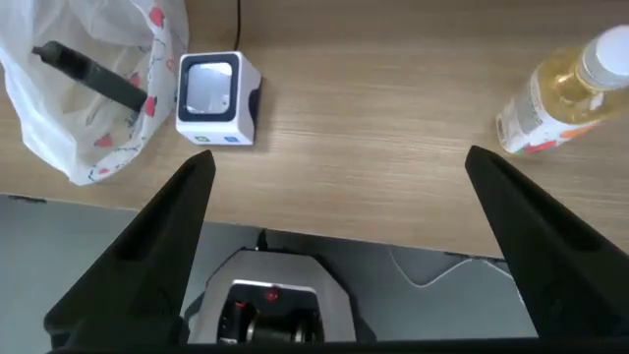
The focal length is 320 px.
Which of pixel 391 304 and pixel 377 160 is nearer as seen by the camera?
pixel 377 160

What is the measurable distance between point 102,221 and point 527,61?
1505 mm

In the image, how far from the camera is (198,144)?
1.499 feet

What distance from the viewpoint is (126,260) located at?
77mm

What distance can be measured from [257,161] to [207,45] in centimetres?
21.4

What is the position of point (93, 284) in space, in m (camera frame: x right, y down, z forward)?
(-0.048, 0.024, 0.069)

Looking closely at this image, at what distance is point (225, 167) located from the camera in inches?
17.77

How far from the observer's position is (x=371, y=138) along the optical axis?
1.381ft

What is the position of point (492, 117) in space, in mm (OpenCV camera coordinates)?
(220, -71, 398)

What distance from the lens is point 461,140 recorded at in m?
0.399

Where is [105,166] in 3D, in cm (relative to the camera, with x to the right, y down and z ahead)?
(-29.2, -1.2, 44.6)

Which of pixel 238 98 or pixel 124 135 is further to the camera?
pixel 124 135

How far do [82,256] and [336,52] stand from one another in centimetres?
138.6

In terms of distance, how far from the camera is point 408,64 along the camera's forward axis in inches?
17.08

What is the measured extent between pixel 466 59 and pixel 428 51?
0.050 m

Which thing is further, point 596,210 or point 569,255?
point 596,210

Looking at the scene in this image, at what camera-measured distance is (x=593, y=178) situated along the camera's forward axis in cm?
36.6

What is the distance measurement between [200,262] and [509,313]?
3.362ft

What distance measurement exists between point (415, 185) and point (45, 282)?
158.3cm

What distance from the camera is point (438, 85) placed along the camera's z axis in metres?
0.420

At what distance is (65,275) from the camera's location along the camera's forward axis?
1.294 m

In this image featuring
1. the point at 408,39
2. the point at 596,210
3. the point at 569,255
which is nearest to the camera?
the point at 569,255

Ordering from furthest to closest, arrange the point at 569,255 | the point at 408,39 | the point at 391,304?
the point at 391,304
the point at 408,39
the point at 569,255
